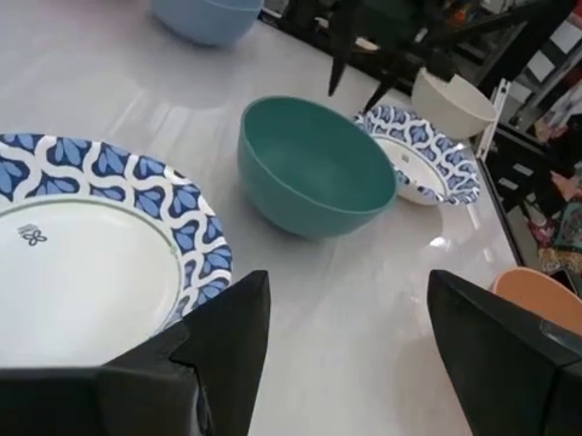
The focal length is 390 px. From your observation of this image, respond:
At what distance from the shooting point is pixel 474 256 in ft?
1.59

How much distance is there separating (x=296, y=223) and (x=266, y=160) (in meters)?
0.10

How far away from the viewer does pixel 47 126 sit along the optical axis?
13.52 inches

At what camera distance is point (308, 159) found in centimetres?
42.5

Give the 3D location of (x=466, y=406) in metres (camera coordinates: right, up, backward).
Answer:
(0.038, -0.041, -0.083)

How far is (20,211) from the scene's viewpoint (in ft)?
0.87

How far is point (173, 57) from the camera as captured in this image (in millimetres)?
494

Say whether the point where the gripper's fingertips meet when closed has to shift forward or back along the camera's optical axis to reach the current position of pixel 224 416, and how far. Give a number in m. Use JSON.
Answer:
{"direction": "back", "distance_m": 0.037}

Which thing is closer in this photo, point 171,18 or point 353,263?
point 353,263

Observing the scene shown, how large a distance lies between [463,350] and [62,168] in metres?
0.28

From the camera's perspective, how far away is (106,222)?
29.0 cm

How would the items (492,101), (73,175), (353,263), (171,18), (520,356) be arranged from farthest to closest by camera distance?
(492,101)
(171,18)
(353,263)
(73,175)
(520,356)

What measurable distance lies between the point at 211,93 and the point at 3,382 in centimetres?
47.4

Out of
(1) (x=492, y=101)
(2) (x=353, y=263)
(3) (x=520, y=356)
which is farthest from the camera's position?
(1) (x=492, y=101)

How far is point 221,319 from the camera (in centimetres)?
7.7

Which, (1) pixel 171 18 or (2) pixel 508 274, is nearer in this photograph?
(2) pixel 508 274

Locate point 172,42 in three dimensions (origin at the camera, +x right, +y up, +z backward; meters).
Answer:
(-0.152, 0.227, -0.517)

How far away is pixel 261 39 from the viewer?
25.52 inches

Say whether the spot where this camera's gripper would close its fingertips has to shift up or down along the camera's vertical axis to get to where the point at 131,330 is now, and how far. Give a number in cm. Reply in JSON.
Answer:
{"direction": "down", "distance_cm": 5.0}

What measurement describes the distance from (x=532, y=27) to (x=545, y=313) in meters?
0.51

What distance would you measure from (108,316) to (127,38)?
0.37m

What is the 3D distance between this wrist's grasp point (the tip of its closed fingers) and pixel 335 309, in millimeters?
238

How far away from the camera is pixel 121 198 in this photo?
29.5cm

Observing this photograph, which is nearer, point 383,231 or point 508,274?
point 508,274

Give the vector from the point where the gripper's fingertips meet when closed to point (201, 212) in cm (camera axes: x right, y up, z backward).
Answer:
(-8.0, 2.4, -18.0)

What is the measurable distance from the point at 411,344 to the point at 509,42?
0.58 metres

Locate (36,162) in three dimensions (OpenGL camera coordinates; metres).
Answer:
(-0.167, 0.036, -0.266)
